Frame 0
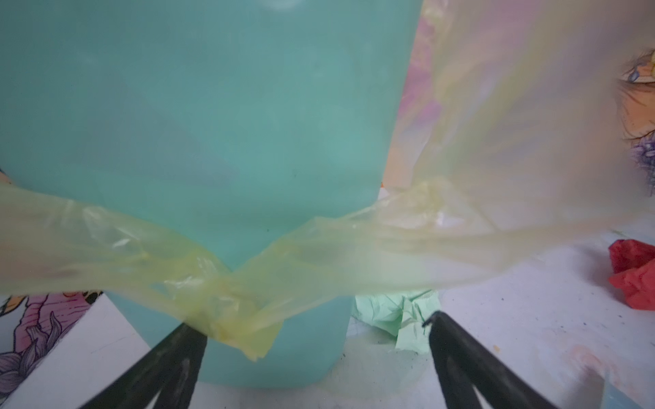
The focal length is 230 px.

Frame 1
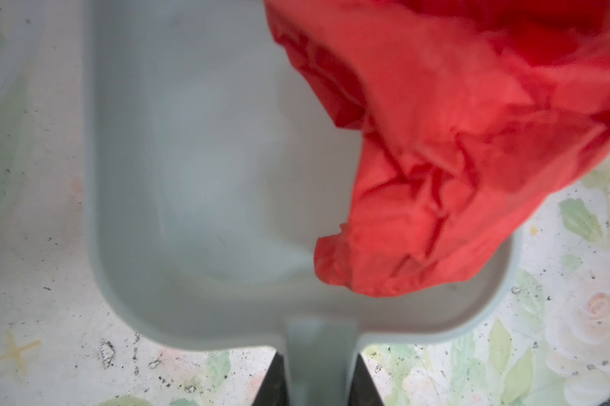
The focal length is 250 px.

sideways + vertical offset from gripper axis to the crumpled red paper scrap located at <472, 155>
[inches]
right by 1.5 inches, up by 2.9 inches
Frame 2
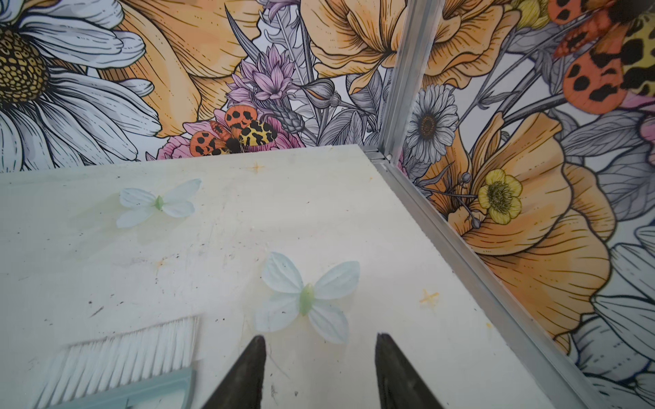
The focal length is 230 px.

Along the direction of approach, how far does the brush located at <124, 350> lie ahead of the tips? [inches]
2.4 inches
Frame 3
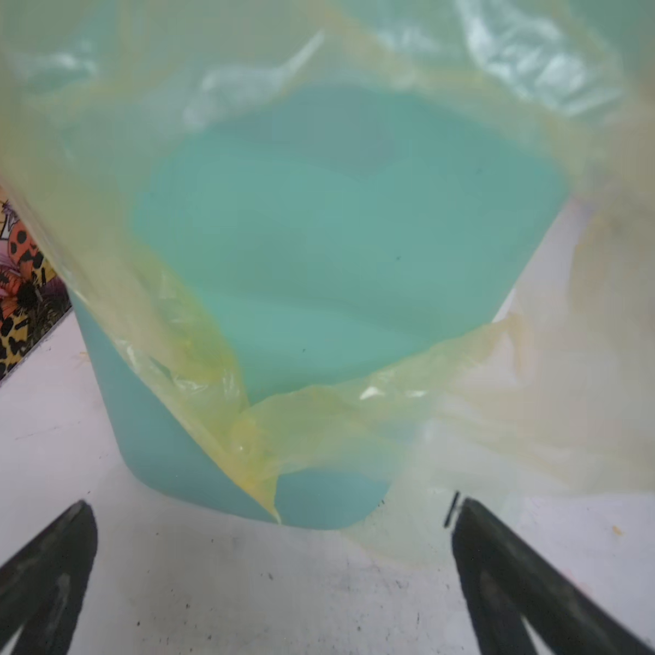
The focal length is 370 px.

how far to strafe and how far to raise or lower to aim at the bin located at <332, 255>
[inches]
right by 0.7 inches, up by 2.2 inches
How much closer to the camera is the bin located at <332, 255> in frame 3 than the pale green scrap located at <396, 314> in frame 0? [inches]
5.5 inches
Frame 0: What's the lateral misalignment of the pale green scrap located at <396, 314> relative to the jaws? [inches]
right by 3.3 inches
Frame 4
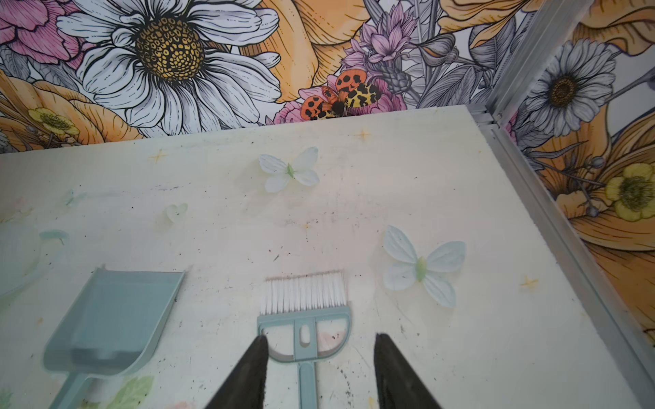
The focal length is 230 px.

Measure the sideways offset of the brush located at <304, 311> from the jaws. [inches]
left by 0.7 inches
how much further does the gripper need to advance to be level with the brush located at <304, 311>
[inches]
5.2 inches
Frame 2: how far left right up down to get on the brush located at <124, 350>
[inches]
left by 6.2 inches, down by 3.4 inches
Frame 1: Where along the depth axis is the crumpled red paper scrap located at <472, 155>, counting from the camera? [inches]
2.3 inches
